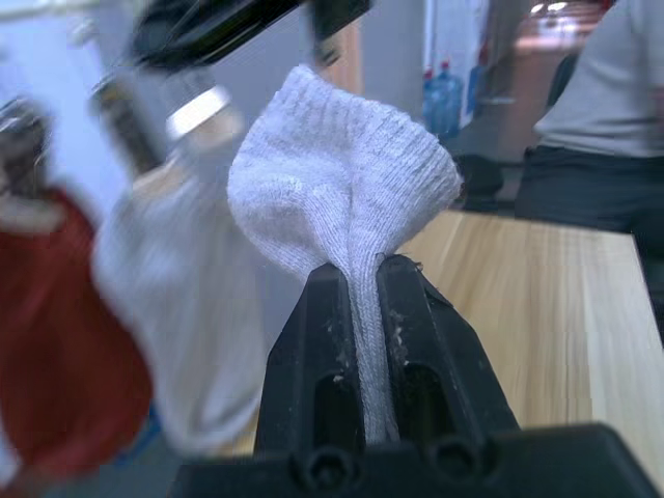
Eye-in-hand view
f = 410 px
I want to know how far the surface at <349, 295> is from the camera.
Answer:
Measured from the camera, the surface at <349, 295> is 8.6cm away.
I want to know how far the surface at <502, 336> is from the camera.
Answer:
Measured from the camera, the surface at <502, 336> is 35.2cm away.
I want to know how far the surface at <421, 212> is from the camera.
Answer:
Measured from the camera, the surface at <421, 212> is 9.5cm away.
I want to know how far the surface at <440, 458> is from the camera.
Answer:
Measured from the camera, the surface at <440, 458> is 5.0cm away.
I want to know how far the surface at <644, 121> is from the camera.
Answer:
Measured from the camera, the surface at <644, 121> is 83.1cm away.
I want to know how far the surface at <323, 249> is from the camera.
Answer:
Measured from the camera, the surface at <323, 249> is 9.6cm away.
